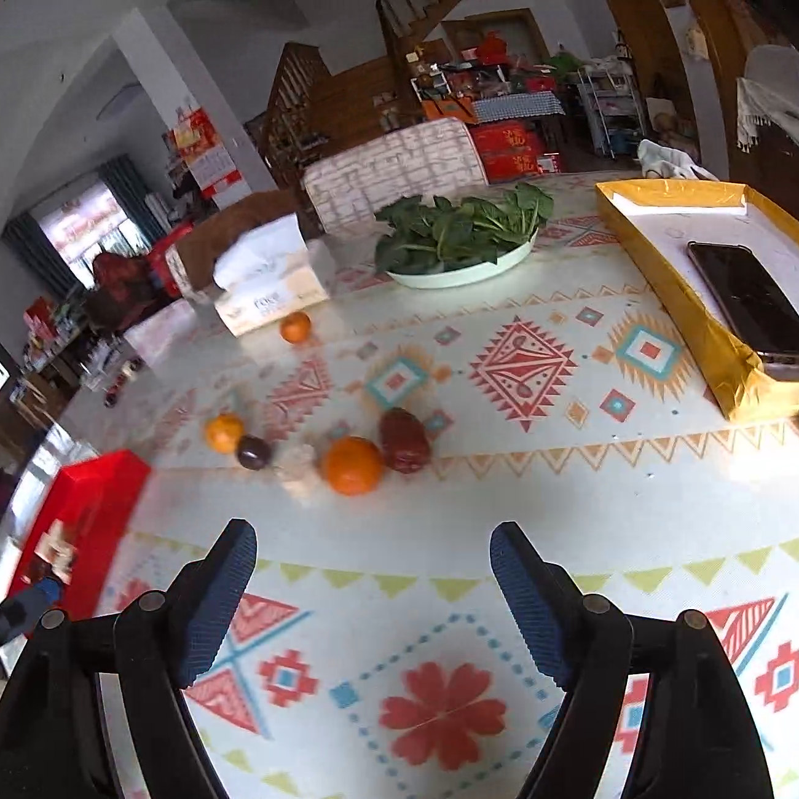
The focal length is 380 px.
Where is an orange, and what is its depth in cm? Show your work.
Position in the image: (351, 467)
Endpoints: (329, 449), (378, 484)
Span in pixels = sqrt((378 - 329)^2 + (484 - 449)^2) = 60 px
True span ≈ 3.4 cm
Depth = focal length * true span / span in pixels = 380 * 3.4 / 60 = 21.5 cm
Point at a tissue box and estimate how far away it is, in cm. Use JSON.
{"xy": [255, 303], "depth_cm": 41.7}
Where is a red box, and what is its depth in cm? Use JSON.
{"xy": [92, 495], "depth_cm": 37.4}
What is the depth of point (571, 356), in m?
0.221
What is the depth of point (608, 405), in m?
0.187
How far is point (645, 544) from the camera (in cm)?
13.3
